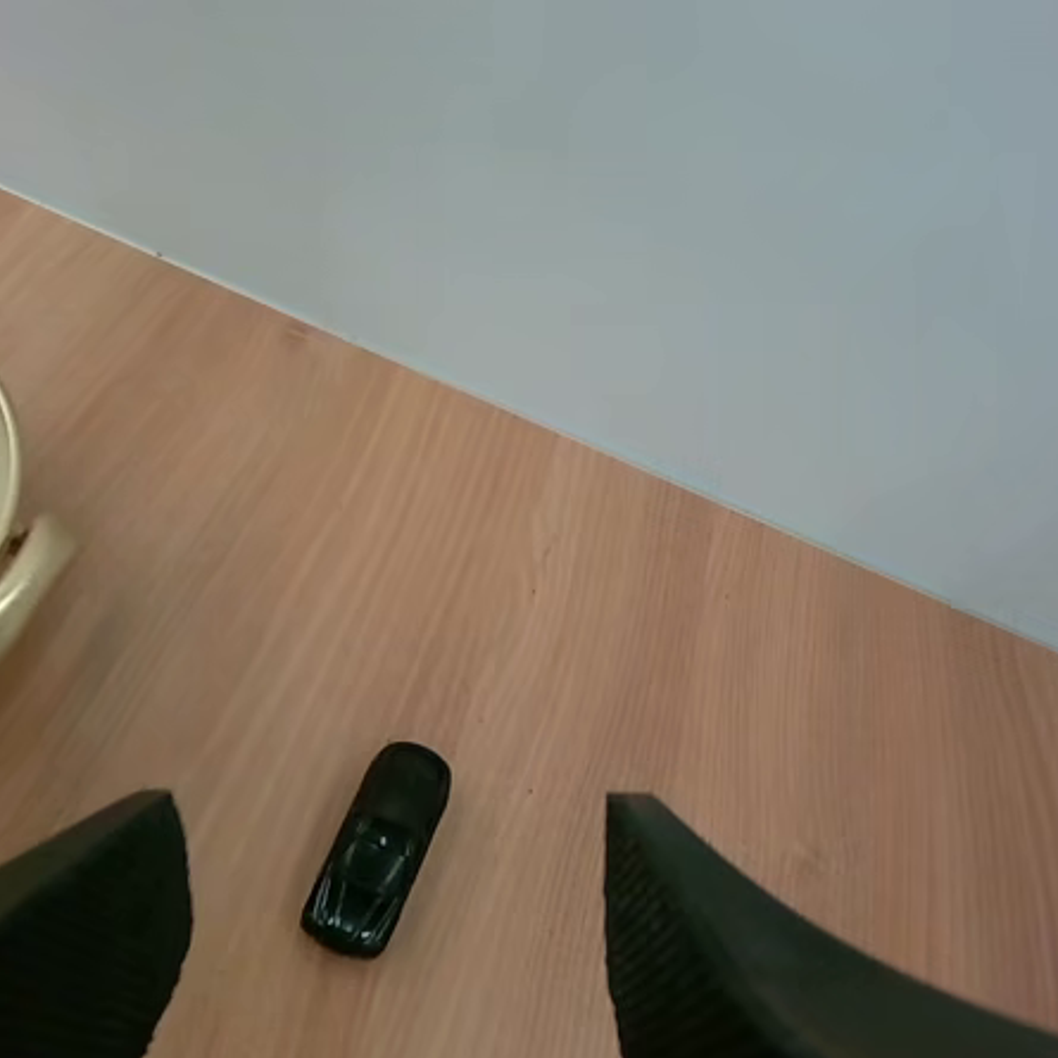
- 51 millimeters of clearance, enough for the car at pixel <379, 883>? True or false?
= True.
- Quick question, how long is the car at pixel <379, 883> in millimeters? Just the number.
= 67
- Depth-wise, the car at pixel <379, 883> or the table at pixel <733, 716>: which comes first?
= car
